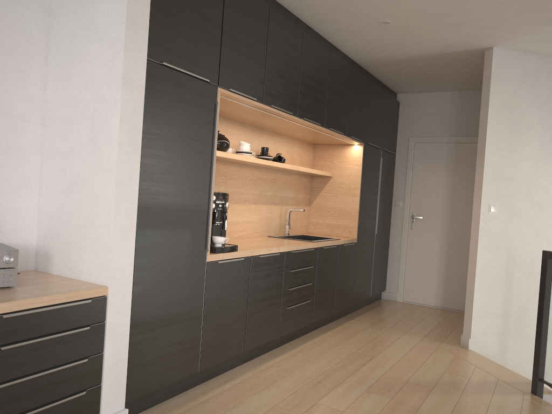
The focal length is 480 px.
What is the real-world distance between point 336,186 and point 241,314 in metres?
2.41

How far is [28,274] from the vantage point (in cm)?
249

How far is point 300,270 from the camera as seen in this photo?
411 cm

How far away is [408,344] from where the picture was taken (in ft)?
14.1

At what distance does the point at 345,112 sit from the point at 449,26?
1242 mm

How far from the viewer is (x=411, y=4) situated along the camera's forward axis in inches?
136

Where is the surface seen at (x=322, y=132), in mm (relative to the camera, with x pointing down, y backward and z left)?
(-695, -4452, -434)

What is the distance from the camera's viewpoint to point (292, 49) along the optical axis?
372 cm

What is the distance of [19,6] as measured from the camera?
246cm

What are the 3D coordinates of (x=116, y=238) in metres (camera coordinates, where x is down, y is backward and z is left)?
(0.15, -2.35, 0.78)

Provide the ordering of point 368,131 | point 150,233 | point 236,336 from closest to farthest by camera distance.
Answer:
point 150,233 < point 236,336 < point 368,131

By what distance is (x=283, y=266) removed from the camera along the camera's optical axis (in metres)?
3.84

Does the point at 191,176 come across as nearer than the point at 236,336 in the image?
Yes

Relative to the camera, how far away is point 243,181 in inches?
170

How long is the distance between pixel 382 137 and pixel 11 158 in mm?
4237

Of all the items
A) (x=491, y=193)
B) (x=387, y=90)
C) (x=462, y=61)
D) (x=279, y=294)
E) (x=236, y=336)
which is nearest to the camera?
(x=236, y=336)

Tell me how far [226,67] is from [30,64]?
110 cm

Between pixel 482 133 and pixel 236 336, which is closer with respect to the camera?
pixel 236 336

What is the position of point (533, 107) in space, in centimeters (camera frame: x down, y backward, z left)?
(-91, -435, -234)

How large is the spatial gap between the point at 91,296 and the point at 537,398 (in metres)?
2.96

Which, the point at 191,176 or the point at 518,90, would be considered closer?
the point at 191,176

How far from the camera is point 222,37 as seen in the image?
9.71 feet

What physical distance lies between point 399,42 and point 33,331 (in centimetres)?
369
